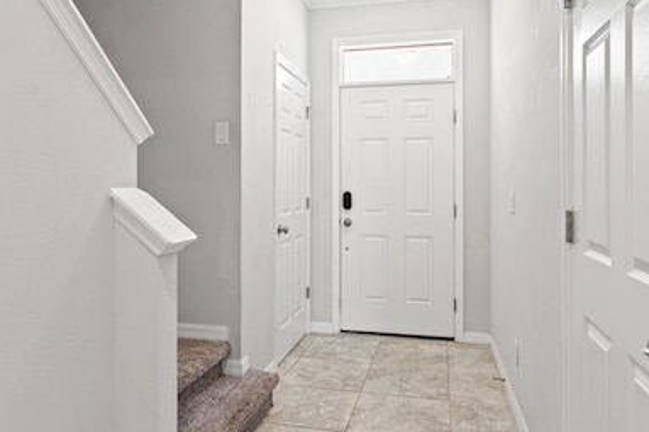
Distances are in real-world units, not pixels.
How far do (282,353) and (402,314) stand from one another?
1.15m

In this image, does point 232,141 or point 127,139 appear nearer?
point 127,139

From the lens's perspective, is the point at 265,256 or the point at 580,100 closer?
the point at 580,100

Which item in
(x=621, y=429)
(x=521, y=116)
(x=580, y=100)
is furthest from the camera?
(x=521, y=116)

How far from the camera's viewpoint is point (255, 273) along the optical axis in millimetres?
3026

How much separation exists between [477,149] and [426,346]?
1555 mm

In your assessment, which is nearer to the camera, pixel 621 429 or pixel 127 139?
pixel 621 429

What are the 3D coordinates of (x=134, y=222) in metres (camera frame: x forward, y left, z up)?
(1.55, 0.57, -0.02)

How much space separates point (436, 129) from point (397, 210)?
2.33ft

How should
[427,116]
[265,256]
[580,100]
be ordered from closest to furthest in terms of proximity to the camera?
[580,100], [265,256], [427,116]

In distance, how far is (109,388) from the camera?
1.55 metres

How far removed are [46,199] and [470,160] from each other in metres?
3.33

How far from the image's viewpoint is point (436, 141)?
4107mm

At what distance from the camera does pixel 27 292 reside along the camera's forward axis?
1244 mm

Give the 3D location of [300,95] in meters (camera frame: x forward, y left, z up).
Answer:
(3.98, 0.19, 0.93)

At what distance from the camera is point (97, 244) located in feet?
4.92

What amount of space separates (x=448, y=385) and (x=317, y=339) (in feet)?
4.06

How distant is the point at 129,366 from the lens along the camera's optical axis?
157 cm

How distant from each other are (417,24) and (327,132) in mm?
1100

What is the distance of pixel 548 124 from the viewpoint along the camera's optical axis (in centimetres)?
194

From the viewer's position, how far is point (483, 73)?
4004 mm

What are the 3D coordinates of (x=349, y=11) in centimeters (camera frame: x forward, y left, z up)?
(419, -20, 166)

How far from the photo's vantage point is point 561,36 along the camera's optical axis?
1665mm
